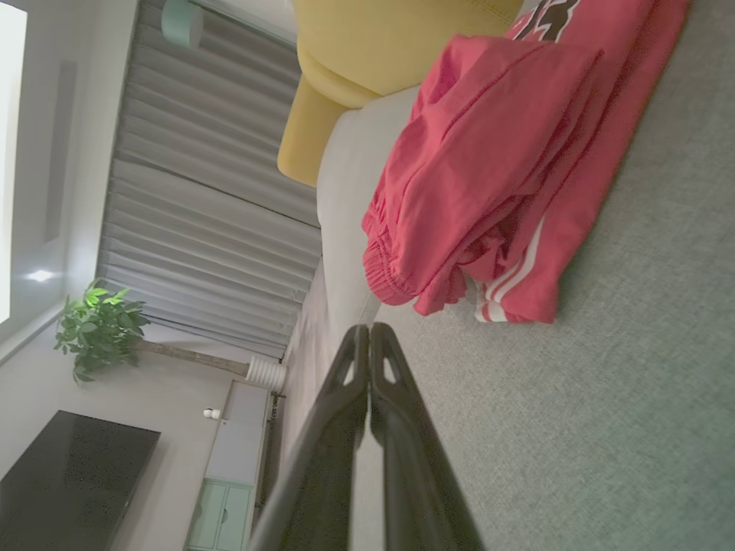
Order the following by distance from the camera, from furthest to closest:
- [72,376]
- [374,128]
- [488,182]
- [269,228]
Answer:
[269,228]
[72,376]
[374,128]
[488,182]

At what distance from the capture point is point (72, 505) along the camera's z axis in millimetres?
2070

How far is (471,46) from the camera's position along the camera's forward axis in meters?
0.204

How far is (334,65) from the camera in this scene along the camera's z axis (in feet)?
4.431

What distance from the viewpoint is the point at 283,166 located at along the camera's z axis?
115.61 inches

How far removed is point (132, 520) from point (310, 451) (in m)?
3.030

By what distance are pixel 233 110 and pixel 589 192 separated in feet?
12.900

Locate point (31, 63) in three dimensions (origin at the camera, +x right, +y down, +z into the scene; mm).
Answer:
(-2277, -1446, 2536)

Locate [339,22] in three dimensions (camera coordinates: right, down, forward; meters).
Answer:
(-0.056, -0.504, 0.783)

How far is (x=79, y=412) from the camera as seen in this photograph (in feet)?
9.050

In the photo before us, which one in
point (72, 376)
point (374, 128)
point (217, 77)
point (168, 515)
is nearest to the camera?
point (374, 128)

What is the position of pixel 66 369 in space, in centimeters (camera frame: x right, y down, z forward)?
(-255.7, 79.4, 307.1)

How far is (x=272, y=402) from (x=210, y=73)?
299.0 centimetres

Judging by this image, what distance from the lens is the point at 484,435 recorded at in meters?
0.195

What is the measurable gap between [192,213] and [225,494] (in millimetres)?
2667

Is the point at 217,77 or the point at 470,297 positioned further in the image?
the point at 217,77

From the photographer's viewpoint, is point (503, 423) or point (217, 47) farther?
point (217, 47)

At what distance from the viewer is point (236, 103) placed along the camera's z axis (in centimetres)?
354.8

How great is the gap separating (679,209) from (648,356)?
0.058 metres

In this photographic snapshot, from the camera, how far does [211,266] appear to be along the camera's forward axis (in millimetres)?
3995

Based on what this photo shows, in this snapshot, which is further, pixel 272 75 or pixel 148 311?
pixel 148 311

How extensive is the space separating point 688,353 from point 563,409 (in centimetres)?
5.3

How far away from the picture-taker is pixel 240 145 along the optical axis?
366.9 centimetres
